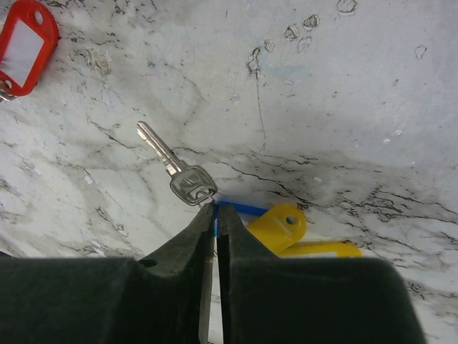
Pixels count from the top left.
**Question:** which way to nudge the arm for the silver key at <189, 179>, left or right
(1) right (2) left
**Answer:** (2)

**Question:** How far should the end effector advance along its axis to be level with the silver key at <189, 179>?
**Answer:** 0.009 m

